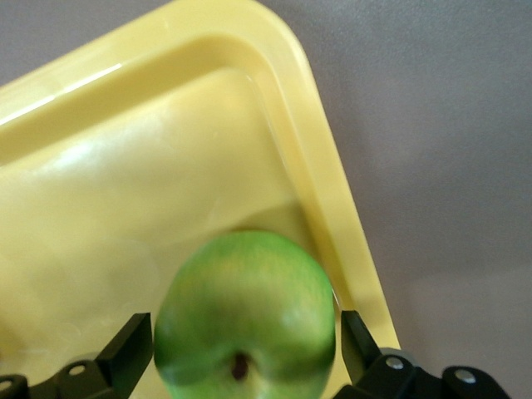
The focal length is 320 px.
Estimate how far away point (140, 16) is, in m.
0.14
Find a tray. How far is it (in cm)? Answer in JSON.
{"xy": [178, 132], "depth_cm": 15.5}
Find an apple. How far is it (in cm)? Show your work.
Location: (244, 326)
Endpoints: (158, 314), (333, 314)
Span in pixels = 333 - 158 = 175 px
True span ≈ 6.9 cm
Distance from the camera = focal length * true span / span in pixels = 320 * 6.9 / 175 = 12.6 cm
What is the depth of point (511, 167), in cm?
15.7
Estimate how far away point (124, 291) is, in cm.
19.2
